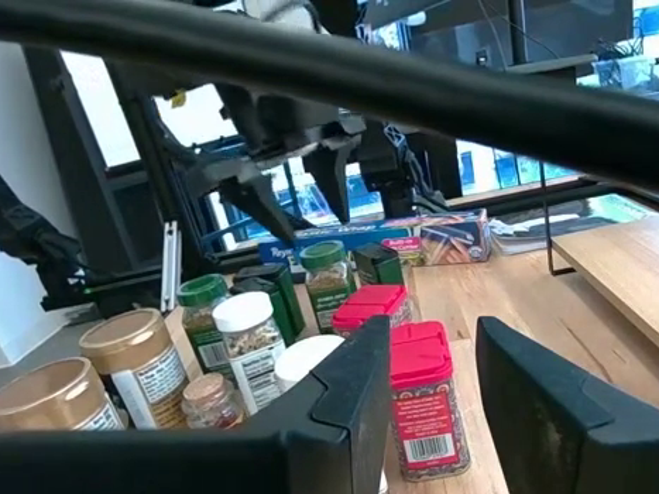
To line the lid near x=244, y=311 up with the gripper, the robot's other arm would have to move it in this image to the right.
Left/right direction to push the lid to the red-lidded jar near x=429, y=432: right.
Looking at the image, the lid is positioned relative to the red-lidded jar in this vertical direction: up.
